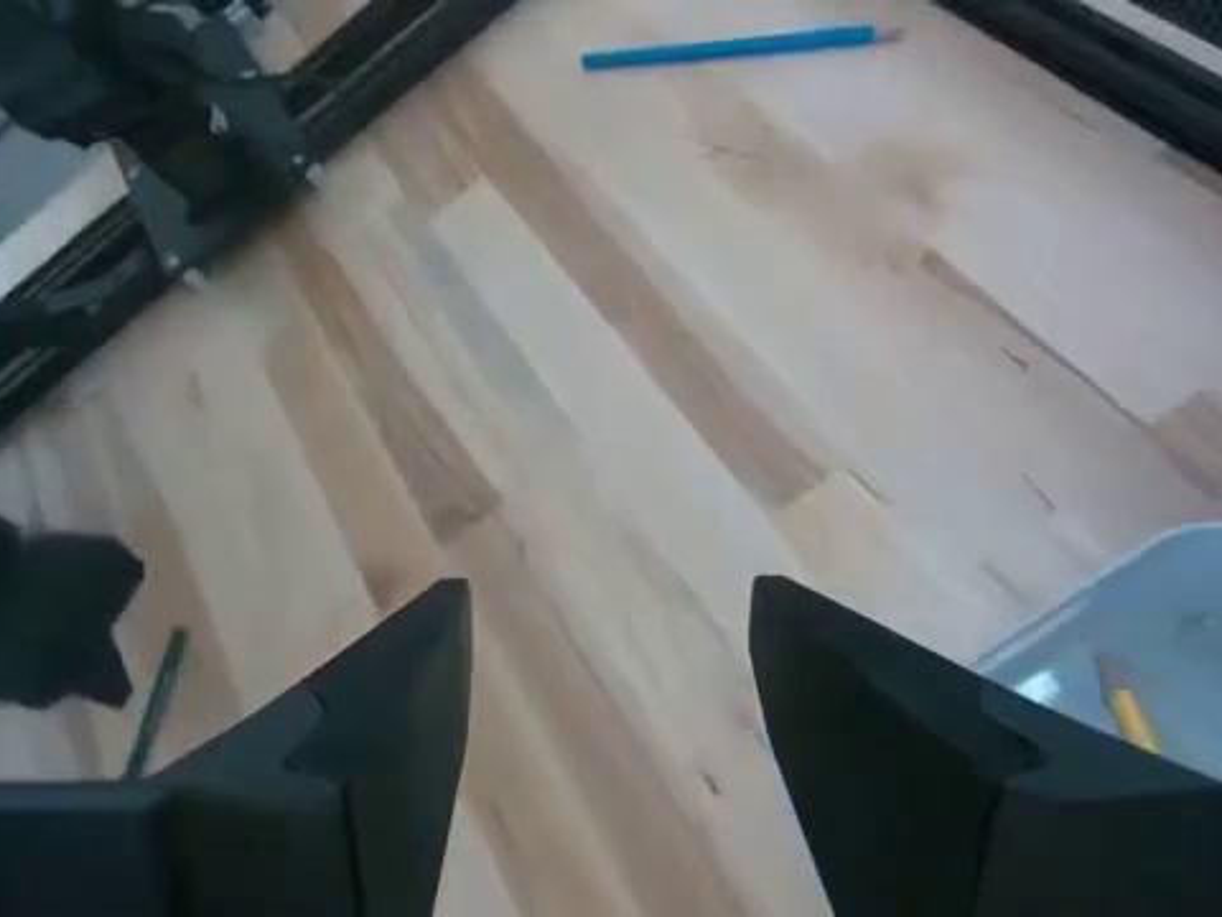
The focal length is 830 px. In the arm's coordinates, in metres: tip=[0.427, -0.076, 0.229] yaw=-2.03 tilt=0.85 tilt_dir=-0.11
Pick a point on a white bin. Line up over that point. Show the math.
White bin: pixel (1218, 612)
Spot straight below the gripper: (792, 752)
Offset right in the image ≈ 0.137 m
Offset up in the image ≈ 0.035 m
Image right, in the arm's axes = (cos(yaw), sin(yaw)) = (cos(-2.03), sin(-2.03)) = (-0.443, -0.896)
Image up, in the arm's axes = (-sin(yaw), cos(yaw)) = (0.896, -0.443)
Move = offset right × image right + offset up × image up = 0.137 × (-0.443, -0.896) + 0.035 × (0.896, -0.443) = (-0.029, -0.138) m
Goal = tip + move = (0.427, -0.076) + (-0.029, -0.138) = (0.398, -0.214) m
Distance to move = √((-0.029)² + (-0.138)²) = 0.141 m
Lined up already (within 0.02 m)? 0.141 ≥ 0.02, so no
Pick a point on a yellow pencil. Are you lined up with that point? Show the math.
Yellow pencil: pixel (1116, 673)
Spot straight below the gripper: (792, 752)
Offset right in the image ≈ 0.112 m
Offset up in the image ≈ 0.022 m
Image right, in the arm's axes = (cos(yaw), sin(yaw)) = (cos(-2.03), sin(-2.03)) = (-0.443, -0.896)
Image up, in the arm's axes = (-sin(yaw), cos(yaw)) = (0.896, -0.443)
Move = offset right × image right + offset up × image up = 0.112 × (-0.443, -0.896) + 0.022 × (0.896, -0.443) = (-0.030, -0.110) m
Goal = tip + move = (0.427, -0.076) + (-0.030, -0.110) = (0.397, -0.186) m
Distance to move = √((-0.030)² + (-0.110)²) = 0.114 m
Lined up (within 0.02 m)? 0.114 ≥ 0.02, so no
